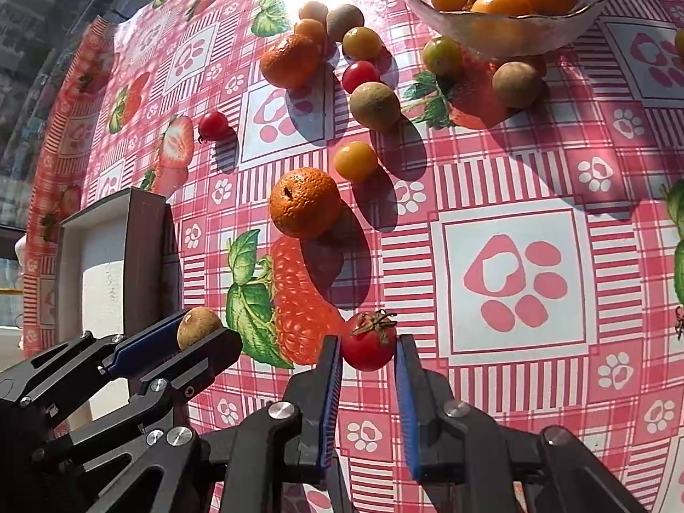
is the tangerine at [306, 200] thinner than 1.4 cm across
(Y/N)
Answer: N
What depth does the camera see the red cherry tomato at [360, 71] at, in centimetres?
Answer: 16.6
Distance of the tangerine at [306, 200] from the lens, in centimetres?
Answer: 15.4
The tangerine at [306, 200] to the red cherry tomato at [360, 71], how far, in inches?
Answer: 3.2
